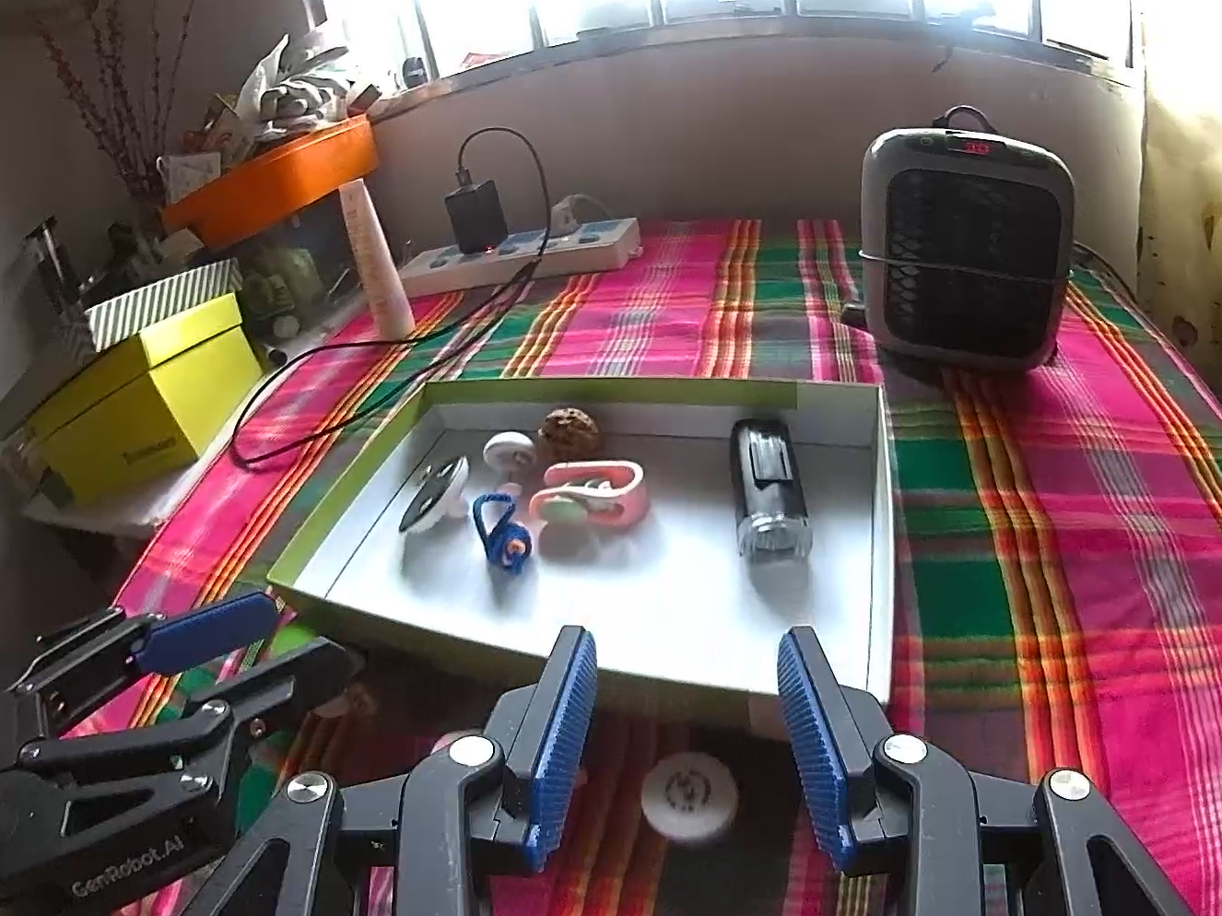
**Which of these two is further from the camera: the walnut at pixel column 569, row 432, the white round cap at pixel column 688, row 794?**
walnut

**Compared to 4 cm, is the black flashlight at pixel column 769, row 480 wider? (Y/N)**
N

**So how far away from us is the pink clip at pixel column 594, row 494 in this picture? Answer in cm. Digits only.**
23.0

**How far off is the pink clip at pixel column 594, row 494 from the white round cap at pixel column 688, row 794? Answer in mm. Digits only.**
127

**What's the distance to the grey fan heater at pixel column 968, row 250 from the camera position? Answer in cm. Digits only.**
24.2

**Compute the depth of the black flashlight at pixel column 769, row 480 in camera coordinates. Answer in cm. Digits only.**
21.5

